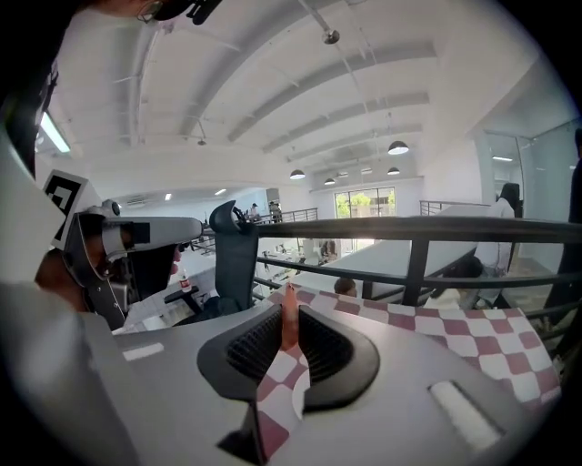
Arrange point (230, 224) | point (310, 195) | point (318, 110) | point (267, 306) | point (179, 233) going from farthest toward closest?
point (310, 195) > point (318, 110) > point (230, 224) > point (267, 306) > point (179, 233)

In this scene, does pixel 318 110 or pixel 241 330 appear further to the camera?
pixel 318 110

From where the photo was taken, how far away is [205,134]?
282.7cm

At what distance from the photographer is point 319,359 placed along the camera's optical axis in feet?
0.240

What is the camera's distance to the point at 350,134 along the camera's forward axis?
3.661 m

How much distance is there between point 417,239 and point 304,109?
3945mm

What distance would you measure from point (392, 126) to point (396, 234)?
497.6 centimetres

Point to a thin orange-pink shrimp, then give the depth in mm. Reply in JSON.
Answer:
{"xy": [288, 320], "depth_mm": 98}

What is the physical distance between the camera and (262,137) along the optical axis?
12.385 ft

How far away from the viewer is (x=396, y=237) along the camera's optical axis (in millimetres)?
390

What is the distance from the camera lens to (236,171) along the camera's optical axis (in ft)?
13.394

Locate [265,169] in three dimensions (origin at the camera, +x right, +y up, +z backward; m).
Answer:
(-0.957, 2.461, -4.721)

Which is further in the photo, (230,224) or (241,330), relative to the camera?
(230,224)

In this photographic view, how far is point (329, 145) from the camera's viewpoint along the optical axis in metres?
4.255

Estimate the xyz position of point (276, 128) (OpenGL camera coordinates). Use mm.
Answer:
(-416, 3163, -3420)

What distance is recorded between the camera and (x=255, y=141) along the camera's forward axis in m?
3.907

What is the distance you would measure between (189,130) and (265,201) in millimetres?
3577

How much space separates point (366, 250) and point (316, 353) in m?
1.957
